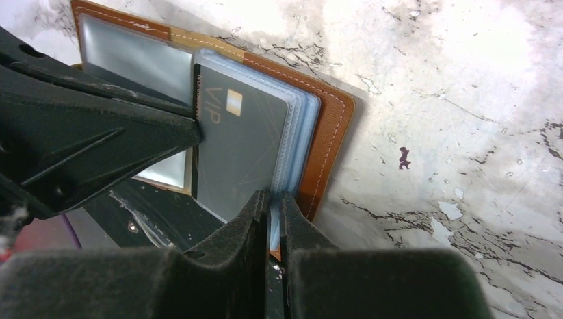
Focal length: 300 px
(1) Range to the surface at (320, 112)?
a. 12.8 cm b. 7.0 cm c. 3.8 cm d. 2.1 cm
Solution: a.
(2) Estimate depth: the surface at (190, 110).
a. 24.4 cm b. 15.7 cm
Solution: b.
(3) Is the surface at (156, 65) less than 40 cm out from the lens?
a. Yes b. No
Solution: a.
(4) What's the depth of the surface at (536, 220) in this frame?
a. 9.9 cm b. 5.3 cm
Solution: a.
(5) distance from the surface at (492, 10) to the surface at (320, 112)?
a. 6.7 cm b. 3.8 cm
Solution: a.
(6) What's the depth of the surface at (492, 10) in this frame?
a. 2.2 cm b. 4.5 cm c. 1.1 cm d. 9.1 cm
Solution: d.
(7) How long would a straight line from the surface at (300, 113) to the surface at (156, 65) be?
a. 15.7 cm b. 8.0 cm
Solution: b.
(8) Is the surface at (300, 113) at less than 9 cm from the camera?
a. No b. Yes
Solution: a.
